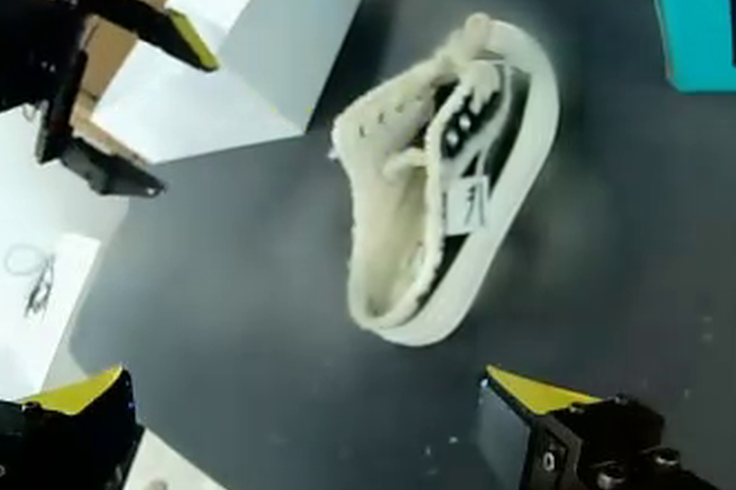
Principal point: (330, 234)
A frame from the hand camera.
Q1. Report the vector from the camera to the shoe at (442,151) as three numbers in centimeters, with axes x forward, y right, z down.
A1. 26.2, 7.7, -3.6

